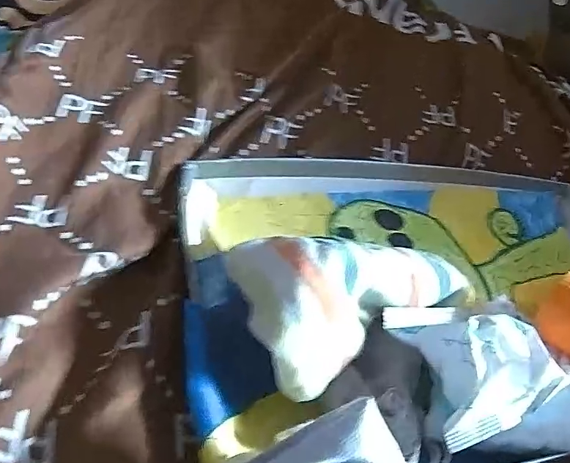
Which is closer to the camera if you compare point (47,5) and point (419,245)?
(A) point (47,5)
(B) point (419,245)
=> B
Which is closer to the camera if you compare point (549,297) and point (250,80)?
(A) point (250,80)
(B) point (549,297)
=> B
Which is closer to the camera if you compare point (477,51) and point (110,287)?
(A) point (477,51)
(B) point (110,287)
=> B
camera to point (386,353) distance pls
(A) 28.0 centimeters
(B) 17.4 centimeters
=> A
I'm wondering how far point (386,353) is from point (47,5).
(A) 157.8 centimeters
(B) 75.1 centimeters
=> B
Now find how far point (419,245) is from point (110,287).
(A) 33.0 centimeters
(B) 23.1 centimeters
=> B
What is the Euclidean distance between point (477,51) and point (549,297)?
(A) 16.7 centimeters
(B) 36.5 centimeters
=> B
